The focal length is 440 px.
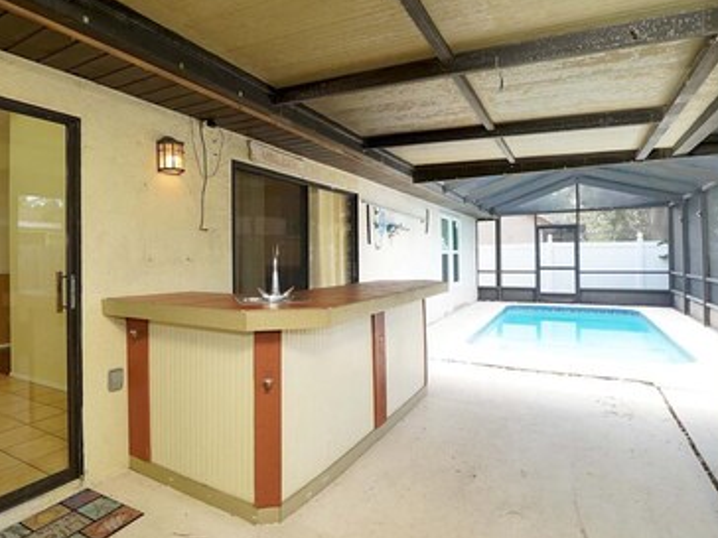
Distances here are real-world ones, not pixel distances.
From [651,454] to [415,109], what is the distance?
9.71 feet

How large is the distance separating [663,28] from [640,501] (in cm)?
246

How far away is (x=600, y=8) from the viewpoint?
227cm

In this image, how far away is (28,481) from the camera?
2.28 m

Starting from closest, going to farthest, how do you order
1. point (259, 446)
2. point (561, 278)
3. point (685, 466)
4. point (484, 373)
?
point (259, 446) → point (685, 466) → point (484, 373) → point (561, 278)

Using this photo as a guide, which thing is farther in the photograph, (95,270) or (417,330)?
(417,330)

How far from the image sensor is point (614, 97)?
3.62 meters

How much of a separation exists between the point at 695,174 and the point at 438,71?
26.2ft

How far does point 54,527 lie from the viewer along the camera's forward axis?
6.67ft

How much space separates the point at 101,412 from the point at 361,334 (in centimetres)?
170

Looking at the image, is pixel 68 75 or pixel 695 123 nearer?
pixel 68 75

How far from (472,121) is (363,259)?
242 cm

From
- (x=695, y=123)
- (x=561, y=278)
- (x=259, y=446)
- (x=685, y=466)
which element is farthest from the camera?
(x=561, y=278)

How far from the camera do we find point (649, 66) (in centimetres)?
303

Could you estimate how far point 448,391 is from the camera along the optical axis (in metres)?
4.68

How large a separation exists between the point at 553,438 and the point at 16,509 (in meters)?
3.45

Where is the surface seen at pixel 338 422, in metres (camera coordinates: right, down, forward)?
(-0.16, 0.93, 2.77)

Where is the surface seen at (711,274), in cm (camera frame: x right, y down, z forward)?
(638, 5, 930)

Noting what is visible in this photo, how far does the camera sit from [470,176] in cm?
589

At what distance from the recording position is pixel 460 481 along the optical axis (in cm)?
283

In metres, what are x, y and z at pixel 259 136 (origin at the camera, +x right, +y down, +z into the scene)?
(-0.89, -1.14, 3.66)

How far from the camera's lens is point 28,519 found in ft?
6.79

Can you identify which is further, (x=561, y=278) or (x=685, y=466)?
(x=561, y=278)
